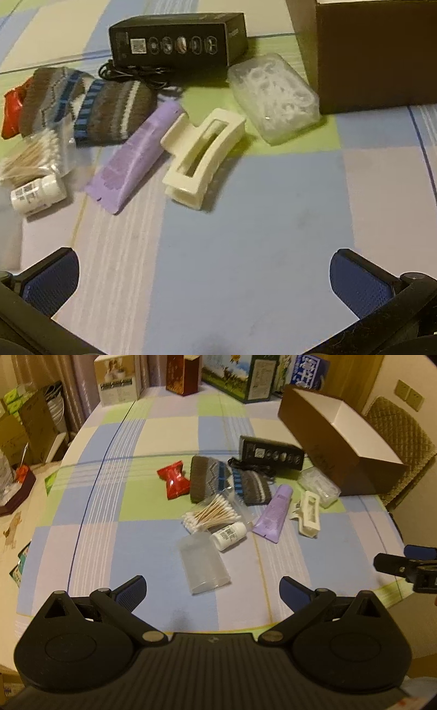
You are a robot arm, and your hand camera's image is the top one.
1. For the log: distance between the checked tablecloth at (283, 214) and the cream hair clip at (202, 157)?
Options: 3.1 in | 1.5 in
3.1 in
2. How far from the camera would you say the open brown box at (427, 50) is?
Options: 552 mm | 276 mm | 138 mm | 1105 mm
276 mm
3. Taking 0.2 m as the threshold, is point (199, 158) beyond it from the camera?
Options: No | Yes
Yes
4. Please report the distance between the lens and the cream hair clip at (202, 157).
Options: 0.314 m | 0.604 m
0.314 m
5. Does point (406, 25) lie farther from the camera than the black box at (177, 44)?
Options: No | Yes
No
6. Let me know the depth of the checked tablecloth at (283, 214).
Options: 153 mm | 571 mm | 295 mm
295 mm
